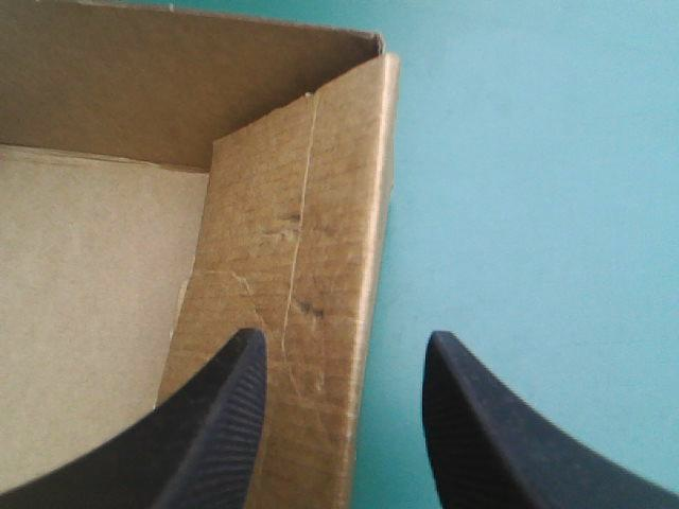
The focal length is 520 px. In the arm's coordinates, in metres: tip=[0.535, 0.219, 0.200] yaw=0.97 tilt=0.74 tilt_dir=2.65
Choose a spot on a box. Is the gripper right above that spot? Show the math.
Box: pixel (196, 158)
Spot straight below the gripper: (346, 371)
Error right in the image ≈ -0.079 m
Error up in the image ≈ 0.106 m
Image right, in the arm's axes = (cos(yaw), sin(yaw)) = (cos(0.97), sin(0.97)) = (0.565, 0.825)
Image up, in the arm's axes = (-sin(yaw), cos(yaw)) = (-0.825, 0.565)
Move = error right * image right + error up * image up = -0.079 * (0.565, 0.825) + 0.106 * (-0.825, 0.565) = (-0.132, -0.005) m
New position = tip + move = (0.535, 0.219) + (-0.132, -0.005) = (0.403, 0.214) m
Length of the move = sqrt((-0.132)^2 + (-0.005)^2) = 0.132 m
Lined up (within 0.02 m)? 0.132 >= 0.02, so no
